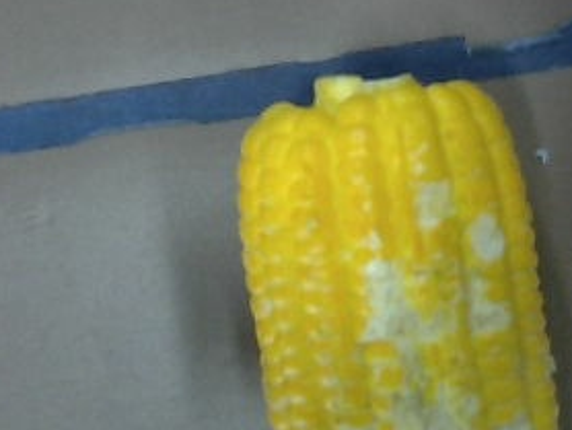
distance camera to point (153, 245): 203 millimetres
camera range to point (482, 375): 154 millimetres
point (472, 256) to point (153, 245) dist: 77 millimetres
point (482, 375) / point (11, 208) distance: 107 millimetres
viewer distance to point (472, 256): 152 millimetres
straight-line distance point (169, 313) to point (429, 99): 79 millimetres
point (429, 99) or point (11, 208) farther away: point (11, 208)
estimated depth of point (169, 313): 204 millimetres
